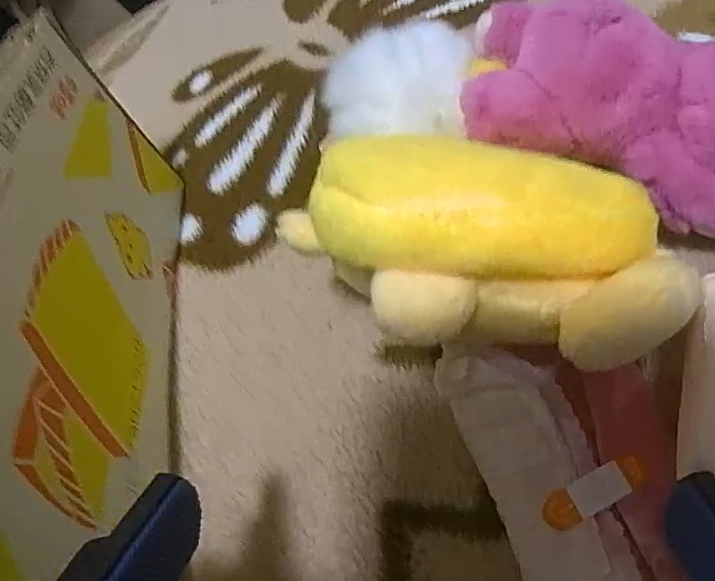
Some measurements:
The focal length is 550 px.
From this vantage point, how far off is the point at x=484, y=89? 0.155 m
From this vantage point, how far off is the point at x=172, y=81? 0.329 m
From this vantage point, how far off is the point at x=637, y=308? 0.083 m
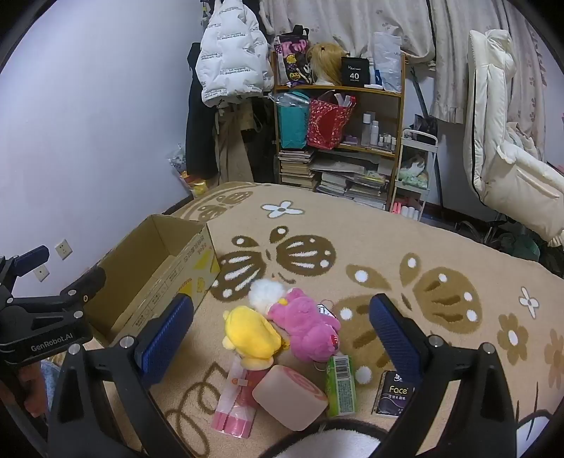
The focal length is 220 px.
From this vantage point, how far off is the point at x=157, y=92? 0.942 m
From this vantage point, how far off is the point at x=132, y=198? 1.071 m
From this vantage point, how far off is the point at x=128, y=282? 0.325 m
